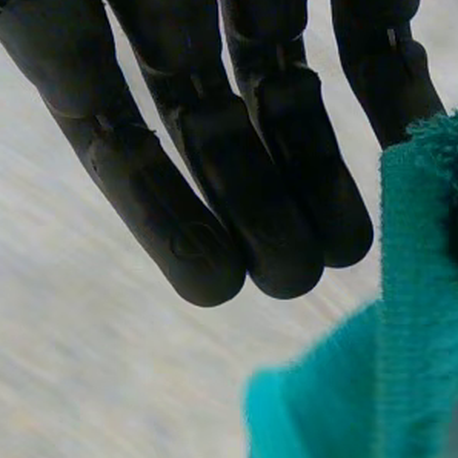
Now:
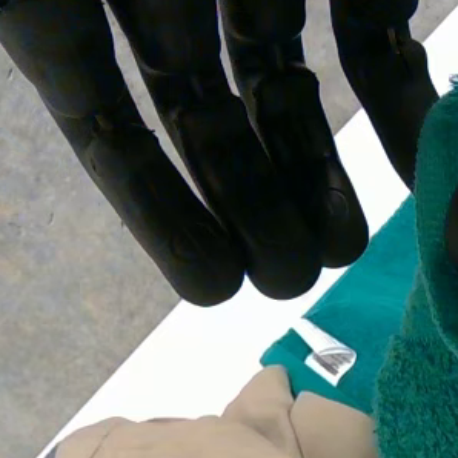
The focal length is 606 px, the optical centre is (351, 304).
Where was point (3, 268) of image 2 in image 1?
out of view
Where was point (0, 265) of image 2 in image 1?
out of view
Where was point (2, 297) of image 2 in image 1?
out of view
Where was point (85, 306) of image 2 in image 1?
out of view
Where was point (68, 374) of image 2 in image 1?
out of view
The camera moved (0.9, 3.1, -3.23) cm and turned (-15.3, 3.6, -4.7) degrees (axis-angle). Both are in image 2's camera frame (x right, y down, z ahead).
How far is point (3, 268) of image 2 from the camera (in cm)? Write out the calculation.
In image 1: out of view, so can't triangulate
Depth ~ 58.4 cm
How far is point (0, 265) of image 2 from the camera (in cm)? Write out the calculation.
In image 1: out of view, so can't triangulate
Depth ~ 58.2 cm
